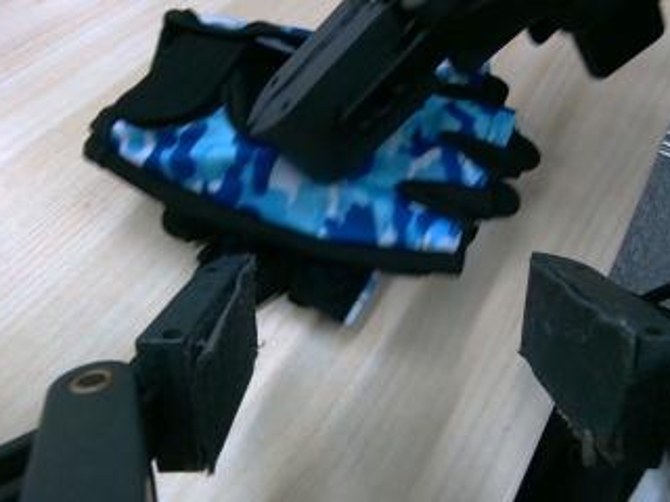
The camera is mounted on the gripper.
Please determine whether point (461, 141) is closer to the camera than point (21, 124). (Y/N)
Y.
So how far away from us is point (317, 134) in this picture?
0.103 meters.
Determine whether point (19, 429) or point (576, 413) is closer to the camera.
Point (576, 413).
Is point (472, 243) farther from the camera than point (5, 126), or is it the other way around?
Point (5, 126).
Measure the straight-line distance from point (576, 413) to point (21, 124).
0.197 meters.
